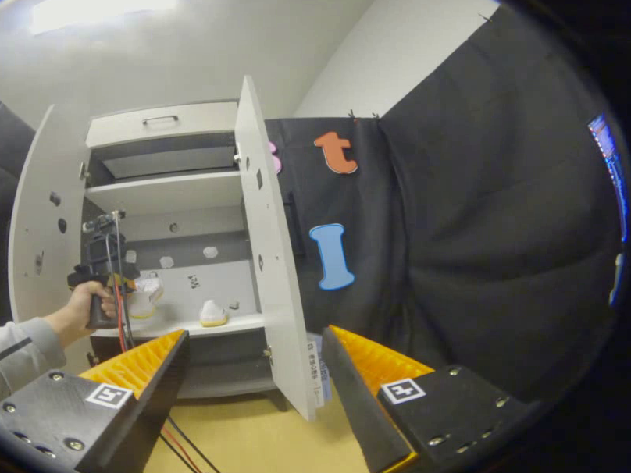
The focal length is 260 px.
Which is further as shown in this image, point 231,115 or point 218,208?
point 218,208

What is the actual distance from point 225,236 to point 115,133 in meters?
0.60

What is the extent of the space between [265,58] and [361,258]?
180.9 cm

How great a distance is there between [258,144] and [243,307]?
675mm

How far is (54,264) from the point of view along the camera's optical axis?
319mm

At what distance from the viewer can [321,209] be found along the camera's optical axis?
1.08m

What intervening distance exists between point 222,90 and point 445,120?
175.2 centimetres

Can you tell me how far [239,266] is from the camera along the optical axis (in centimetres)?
90.9

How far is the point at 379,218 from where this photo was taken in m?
1.17

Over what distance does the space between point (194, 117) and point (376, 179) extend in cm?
90.4

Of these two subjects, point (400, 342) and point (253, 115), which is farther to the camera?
point (400, 342)

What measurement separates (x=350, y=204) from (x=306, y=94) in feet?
5.48

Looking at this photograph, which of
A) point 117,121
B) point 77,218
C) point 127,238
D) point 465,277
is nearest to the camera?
point 77,218

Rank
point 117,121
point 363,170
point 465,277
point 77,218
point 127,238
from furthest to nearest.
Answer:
1. point 363,170
2. point 465,277
3. point 127,238
4. point 117,121
5. point 77,218

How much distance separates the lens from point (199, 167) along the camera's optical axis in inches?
34.31

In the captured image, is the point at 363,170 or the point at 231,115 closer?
the point at 231,115

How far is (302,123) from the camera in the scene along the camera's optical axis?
1209 mm

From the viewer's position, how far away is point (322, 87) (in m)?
1.83

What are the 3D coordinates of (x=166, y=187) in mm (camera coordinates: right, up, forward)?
(-444, 170, 645)

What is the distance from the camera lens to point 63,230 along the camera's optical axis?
0.38 meters

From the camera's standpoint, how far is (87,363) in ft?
1.16

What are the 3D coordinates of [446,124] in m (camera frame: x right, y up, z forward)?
(0.654, 0.564, 0.949)

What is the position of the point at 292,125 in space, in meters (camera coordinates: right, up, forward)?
(-0.092, 0.655, 1.184)
